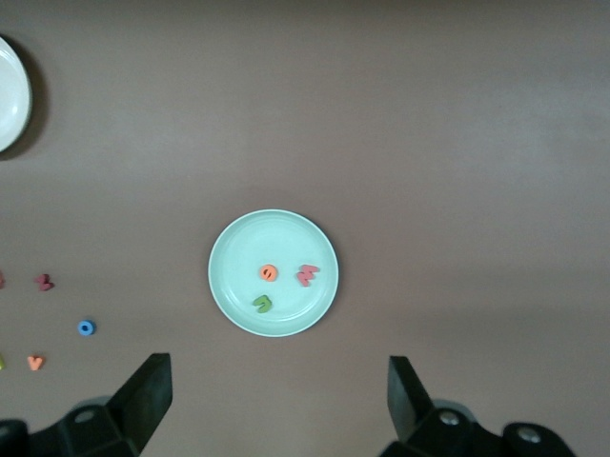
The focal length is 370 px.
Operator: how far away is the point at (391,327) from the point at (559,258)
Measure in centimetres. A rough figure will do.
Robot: 27
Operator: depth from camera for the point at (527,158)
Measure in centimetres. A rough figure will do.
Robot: 54
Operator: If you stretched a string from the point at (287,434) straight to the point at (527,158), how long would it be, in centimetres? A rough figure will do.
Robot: 58
